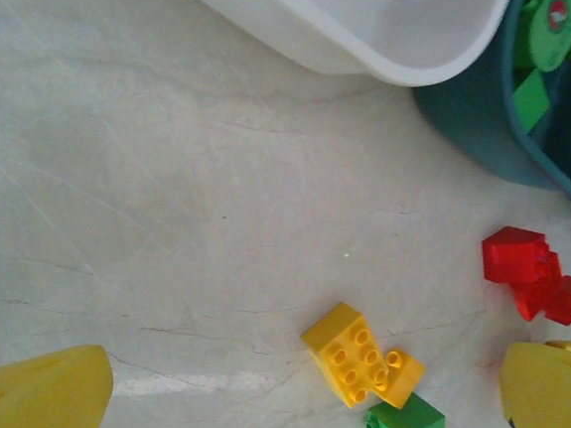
Q: Can you tell whether the yellow brick at <342, 343> is broader than 20 millimeters? Answer in JSON.
A: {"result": true}
Q: how long is the yellow brick at <342, 343> actually, not in the image
(in mm) A rough figure will do. Answer in JSON.
A: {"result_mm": 50}
Q: Estimate depth: the yellow brick at <342, 343>. (in mm) A rough figure will do. Answer in JSON.
A: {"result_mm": 205}
